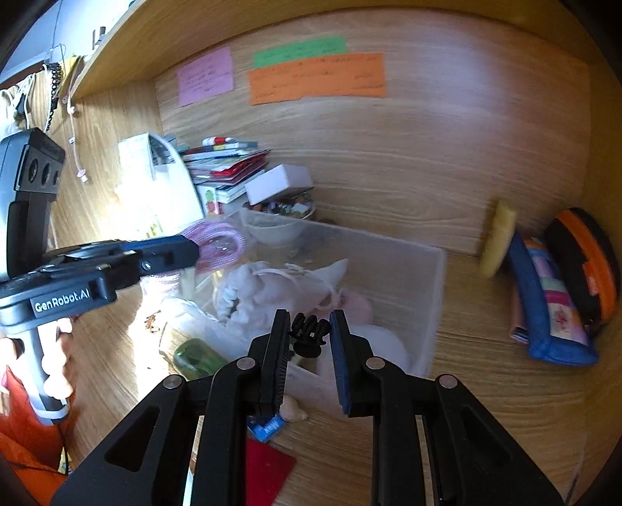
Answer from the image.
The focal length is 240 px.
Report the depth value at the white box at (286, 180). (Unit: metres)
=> 0.293
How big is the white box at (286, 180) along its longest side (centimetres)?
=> 9.5
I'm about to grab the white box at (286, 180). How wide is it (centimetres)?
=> 4.0
